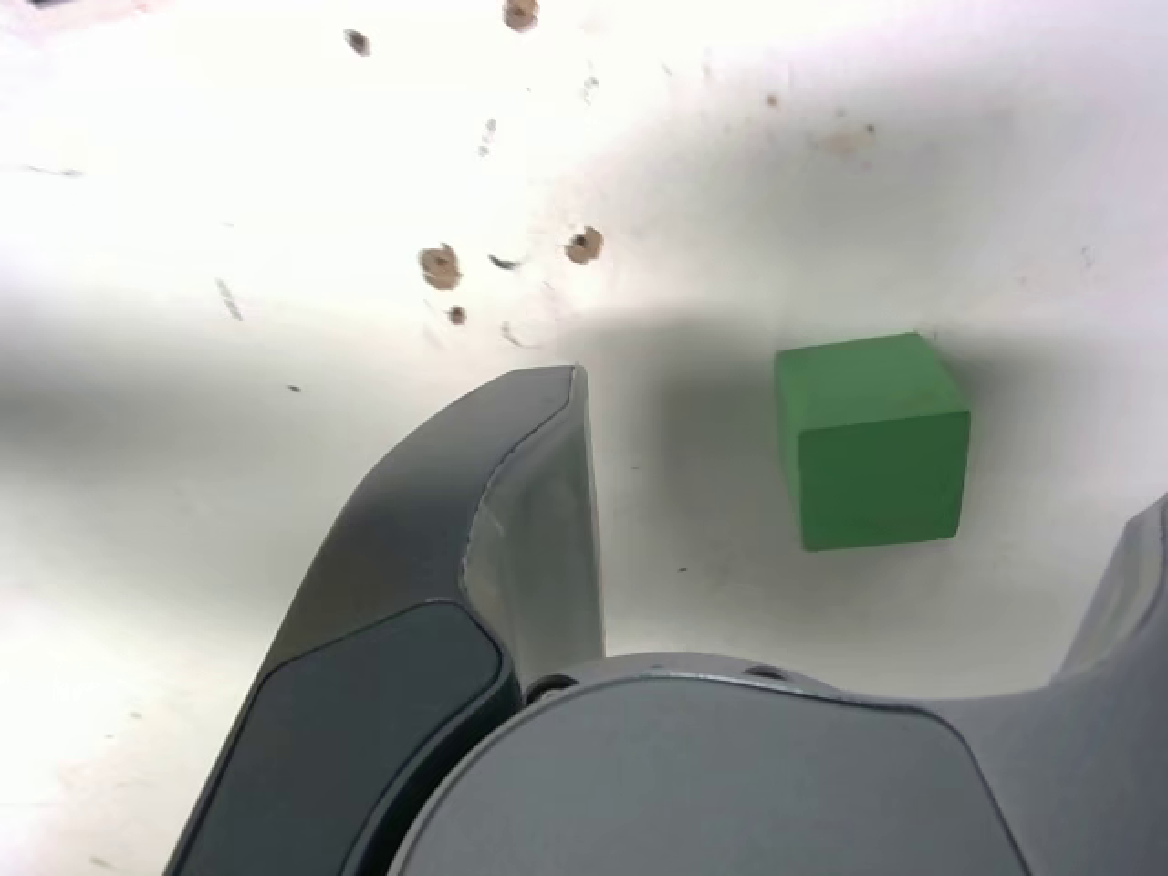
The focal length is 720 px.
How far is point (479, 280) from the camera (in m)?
0.195
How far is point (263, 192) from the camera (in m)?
0.186
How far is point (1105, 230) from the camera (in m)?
0.175
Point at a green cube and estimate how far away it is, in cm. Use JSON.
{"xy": [873, 440], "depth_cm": 16.8}
